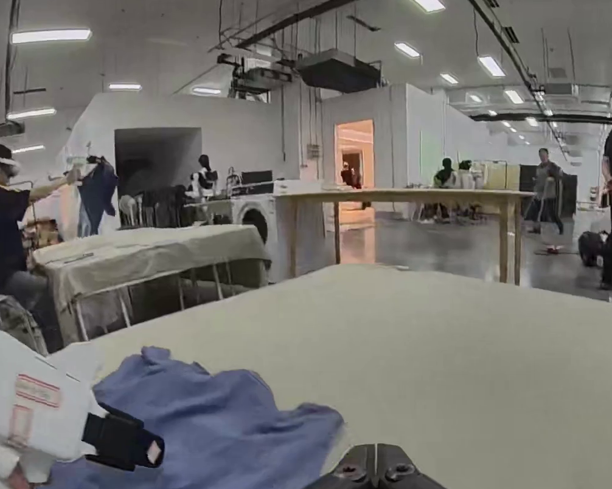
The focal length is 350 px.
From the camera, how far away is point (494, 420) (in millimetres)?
343

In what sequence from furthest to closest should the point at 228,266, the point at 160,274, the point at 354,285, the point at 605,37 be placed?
the point at 605,37, the point at 228,266, the point at 160,274, the point at 354,285

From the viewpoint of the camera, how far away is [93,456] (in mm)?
238

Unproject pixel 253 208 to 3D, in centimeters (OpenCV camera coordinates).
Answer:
(-44.1, -30.7, 288.3)

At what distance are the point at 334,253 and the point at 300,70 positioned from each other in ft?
16.430

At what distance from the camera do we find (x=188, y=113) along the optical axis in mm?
6819

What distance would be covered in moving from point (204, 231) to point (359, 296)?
54.27 inches

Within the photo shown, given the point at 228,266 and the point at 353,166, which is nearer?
the point at 228,266

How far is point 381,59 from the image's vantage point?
7263 millimetres

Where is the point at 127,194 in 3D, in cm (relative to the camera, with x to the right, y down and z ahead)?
(-356.7, -108.0, 640.9)

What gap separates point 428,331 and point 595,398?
0.357m

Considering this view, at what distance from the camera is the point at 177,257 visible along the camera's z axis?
5.643 feet

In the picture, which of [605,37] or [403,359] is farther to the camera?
[605,37]

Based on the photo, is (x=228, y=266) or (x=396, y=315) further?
(x=228, y=266)

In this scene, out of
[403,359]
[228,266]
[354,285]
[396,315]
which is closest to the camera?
[403,359]

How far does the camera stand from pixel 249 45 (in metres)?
5.998

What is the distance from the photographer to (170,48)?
21.150ft

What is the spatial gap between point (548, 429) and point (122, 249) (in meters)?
1.824

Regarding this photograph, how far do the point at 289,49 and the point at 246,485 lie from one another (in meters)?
8.174

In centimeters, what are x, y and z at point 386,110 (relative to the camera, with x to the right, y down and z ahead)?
(160.3, -293.2, 700.5)

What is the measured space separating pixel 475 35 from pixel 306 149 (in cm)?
447.8

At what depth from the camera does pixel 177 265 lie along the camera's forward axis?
1714 millimetres

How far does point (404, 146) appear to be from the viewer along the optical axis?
6.805 meters
